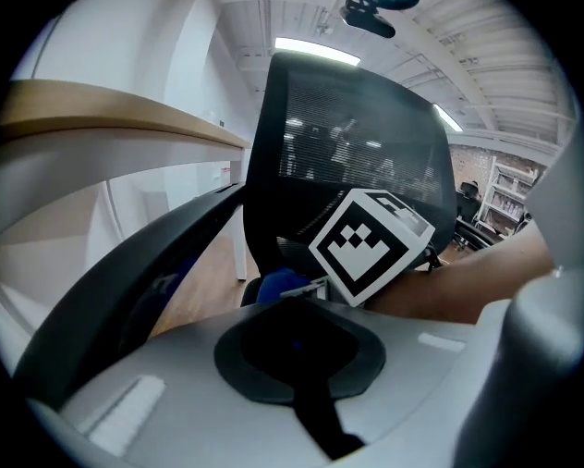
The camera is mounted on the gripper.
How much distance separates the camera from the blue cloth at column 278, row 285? 8.8 inches
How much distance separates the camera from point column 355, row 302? 3.7 inches
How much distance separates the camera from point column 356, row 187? 9.0 inches
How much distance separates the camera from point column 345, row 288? 3.9 inches
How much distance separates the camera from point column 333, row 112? 7.9 inches
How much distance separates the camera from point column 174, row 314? 21.5 inches
